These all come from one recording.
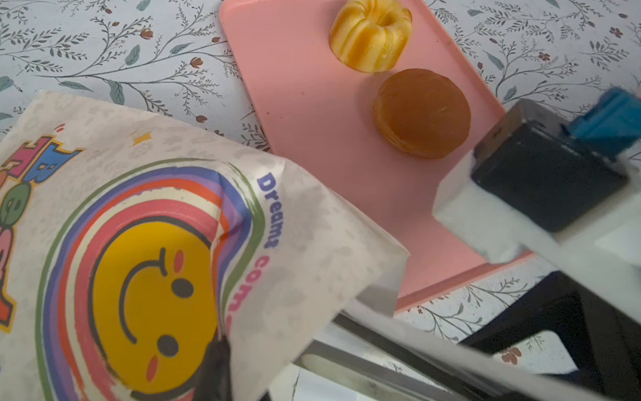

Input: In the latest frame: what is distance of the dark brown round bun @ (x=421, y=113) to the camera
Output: 38.3 cm from the camera.
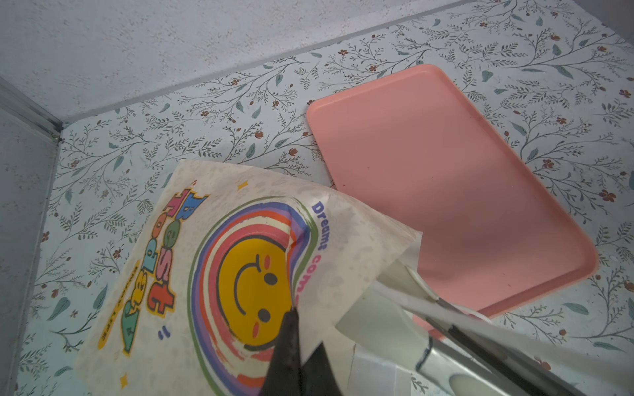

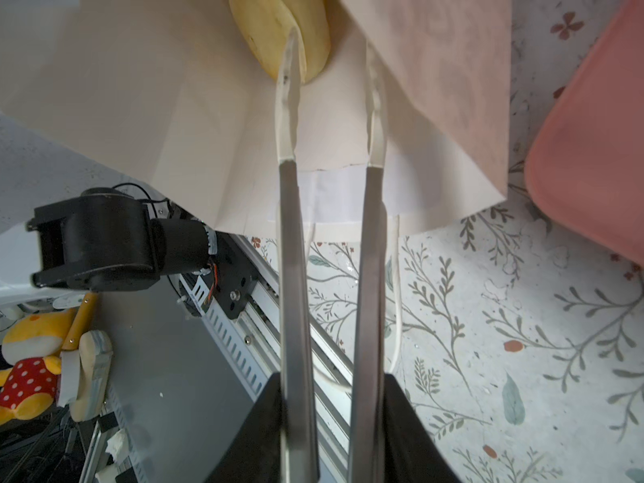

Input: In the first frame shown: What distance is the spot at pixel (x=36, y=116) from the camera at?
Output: Estimated at 17.9 cm.
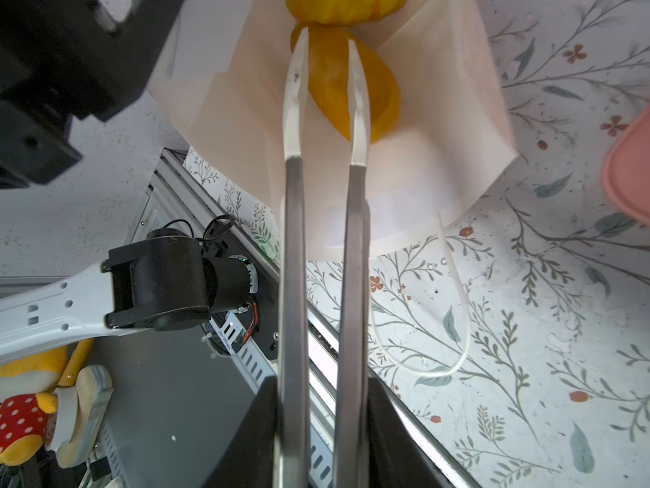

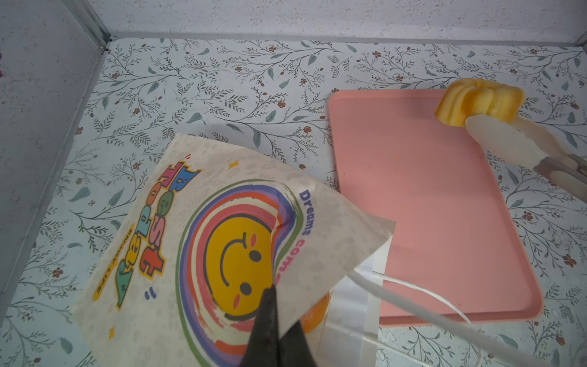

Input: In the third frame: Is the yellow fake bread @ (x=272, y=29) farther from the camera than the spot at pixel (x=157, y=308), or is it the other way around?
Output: Looks like the spot at pixel (x=157, y=308).
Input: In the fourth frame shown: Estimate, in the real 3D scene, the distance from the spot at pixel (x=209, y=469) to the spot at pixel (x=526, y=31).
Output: It's about 58.4 cm.
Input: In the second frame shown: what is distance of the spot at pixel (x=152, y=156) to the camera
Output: 41.4 cm or so.
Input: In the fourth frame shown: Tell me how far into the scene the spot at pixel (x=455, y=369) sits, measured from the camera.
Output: It's roughly 23.4 cm from the lens.
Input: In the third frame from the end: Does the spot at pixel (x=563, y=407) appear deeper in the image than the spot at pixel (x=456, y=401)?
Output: Nope.
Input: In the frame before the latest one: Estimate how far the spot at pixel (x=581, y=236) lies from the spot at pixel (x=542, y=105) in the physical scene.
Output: roughly 10.3 cm
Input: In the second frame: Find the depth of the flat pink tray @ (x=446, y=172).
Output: Approximately 34.4 cm.
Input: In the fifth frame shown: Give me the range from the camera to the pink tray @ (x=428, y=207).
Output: 34.3 cm from the camera.
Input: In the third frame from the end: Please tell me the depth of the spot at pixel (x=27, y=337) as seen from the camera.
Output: Looks like 55.6 cm.
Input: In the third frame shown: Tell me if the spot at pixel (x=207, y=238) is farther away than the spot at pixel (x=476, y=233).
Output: Yep.
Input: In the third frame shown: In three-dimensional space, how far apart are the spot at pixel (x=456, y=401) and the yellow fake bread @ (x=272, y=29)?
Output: roughly 25.5 cm
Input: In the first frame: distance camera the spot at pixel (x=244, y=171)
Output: 12.9 cm or so.
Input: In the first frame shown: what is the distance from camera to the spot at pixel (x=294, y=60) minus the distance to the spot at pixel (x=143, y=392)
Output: 31.2 cm more distance.
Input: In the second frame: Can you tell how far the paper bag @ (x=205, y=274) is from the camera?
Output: Close to 13.1 cm.
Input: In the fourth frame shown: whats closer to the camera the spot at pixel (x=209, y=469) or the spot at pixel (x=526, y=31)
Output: Going with the spot at pixel (x=526, y=31).
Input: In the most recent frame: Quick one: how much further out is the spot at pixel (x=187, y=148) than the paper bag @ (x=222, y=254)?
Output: 10.1 cm farther.
